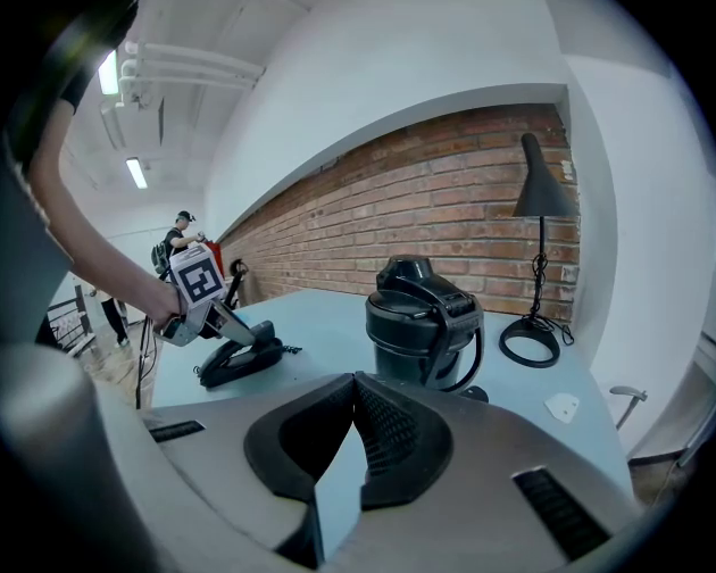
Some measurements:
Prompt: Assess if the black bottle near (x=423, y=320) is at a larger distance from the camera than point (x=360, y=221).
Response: no

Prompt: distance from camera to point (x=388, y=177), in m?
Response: It's roughly 0.613 metres from the lens.

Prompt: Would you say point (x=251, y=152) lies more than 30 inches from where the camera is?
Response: yes

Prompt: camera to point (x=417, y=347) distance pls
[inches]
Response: About 3.9 inches.

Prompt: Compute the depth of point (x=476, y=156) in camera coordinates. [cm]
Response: Roughly 40.6 centimetres from the viewpoint.

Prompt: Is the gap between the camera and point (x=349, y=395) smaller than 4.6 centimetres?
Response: no

